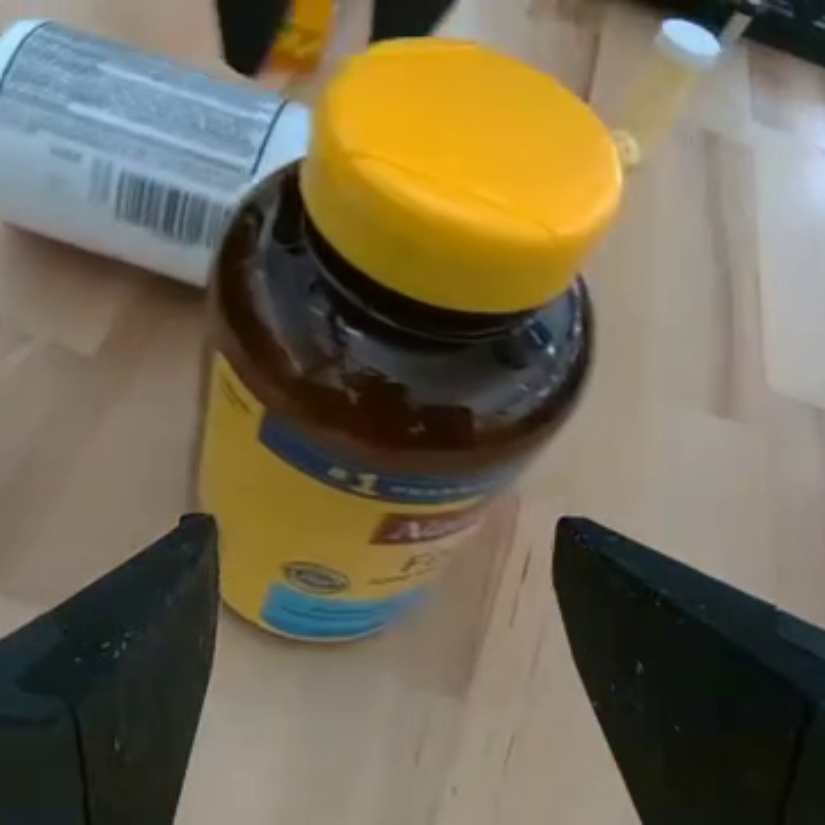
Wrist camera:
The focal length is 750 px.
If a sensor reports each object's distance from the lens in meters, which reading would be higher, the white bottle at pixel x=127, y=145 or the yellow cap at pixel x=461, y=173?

the white bottle

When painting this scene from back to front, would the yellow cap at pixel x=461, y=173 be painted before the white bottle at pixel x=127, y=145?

no

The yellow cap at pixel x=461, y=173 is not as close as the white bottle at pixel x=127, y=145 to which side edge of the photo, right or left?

left

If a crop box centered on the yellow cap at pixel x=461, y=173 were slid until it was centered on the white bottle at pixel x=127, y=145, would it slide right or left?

left

